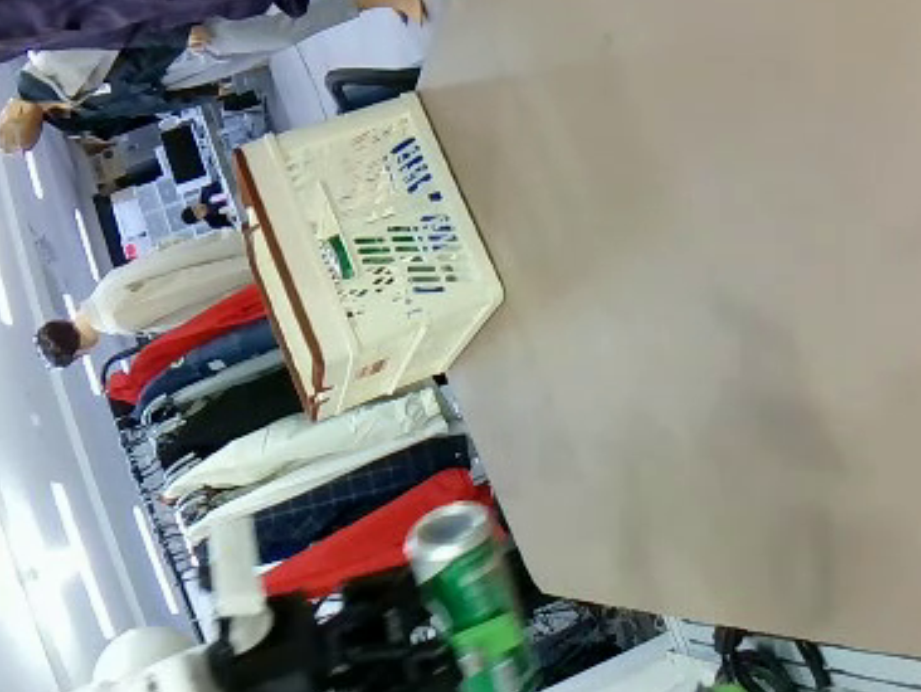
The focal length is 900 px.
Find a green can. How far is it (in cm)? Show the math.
Position in the image: (454, 549)
Edge pixels: (435, 618), (514, 593)
Apparent size = sqrt((514 - 435)**2 + (618 - 593)**2) = 83 px
Physical size ~ 5.1 cm
Depth = focal length * physical size / apparent size = 900 * 5.1 / 83 = 55.3 cm
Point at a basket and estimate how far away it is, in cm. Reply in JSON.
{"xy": [368, 260], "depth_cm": 88.0}
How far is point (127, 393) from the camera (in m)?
2.271
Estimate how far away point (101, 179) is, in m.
5.645
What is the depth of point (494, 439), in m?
1.170
